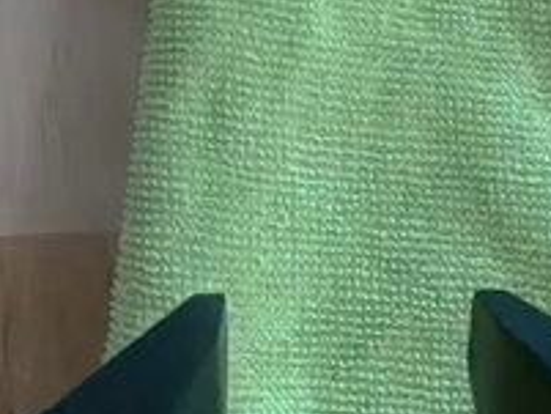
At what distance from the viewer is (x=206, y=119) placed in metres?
0.166

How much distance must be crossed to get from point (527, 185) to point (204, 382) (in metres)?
0.098

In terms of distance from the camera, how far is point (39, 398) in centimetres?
16.6

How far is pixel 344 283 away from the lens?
6.51 inches

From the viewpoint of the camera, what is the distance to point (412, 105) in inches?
6.54

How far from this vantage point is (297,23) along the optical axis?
0.545 feet

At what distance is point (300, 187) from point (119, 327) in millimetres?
42

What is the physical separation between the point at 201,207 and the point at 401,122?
0.041m

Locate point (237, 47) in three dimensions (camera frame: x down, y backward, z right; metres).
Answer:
(-0.030, -0.166, -0.007)

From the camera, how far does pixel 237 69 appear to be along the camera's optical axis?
166mm

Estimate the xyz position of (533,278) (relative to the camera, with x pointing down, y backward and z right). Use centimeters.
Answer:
(1.3, -16.5, 4.8)

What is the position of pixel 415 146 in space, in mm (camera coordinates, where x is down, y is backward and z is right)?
(-11, -166, 26)

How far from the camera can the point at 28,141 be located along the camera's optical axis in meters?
0.166

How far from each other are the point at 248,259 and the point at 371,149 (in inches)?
1.21

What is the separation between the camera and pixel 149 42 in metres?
0.166

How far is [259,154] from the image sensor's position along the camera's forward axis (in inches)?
6.51

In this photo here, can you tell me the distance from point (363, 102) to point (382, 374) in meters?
0.051
